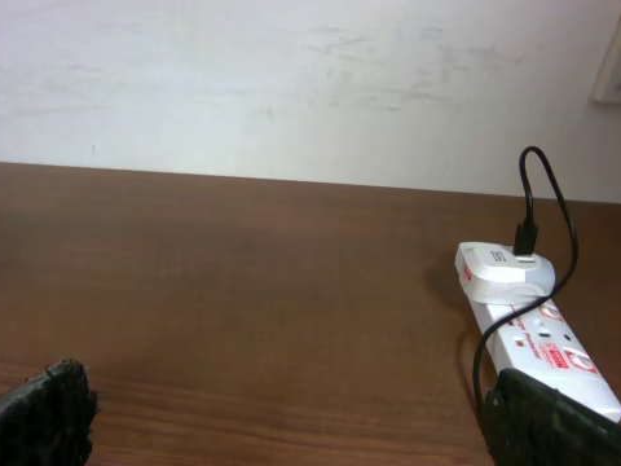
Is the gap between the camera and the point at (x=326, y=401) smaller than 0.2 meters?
No.

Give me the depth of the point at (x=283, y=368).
Approx. 0.316 meters.

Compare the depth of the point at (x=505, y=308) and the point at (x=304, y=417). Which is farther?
The point at (x=505, y=308).

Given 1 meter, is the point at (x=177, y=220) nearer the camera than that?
Yes.

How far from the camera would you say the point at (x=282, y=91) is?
Approx. 0.563 meters.

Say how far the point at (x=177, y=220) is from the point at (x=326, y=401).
Approx. 0.304 meters.

